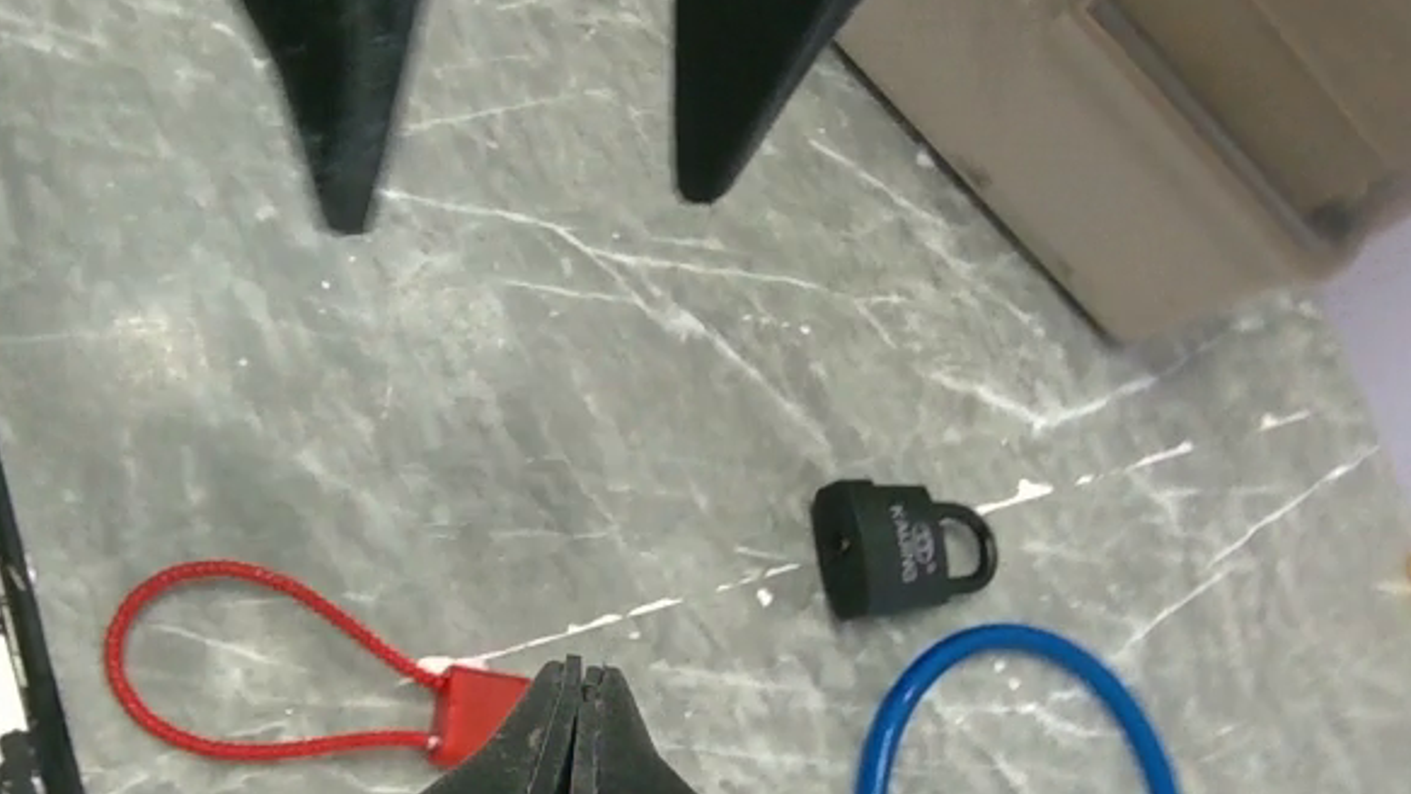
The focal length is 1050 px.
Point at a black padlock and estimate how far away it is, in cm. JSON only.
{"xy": [884, 526], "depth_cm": 42.8}
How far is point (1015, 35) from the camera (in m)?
0.45
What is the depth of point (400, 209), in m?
0.41
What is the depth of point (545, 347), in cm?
41.9
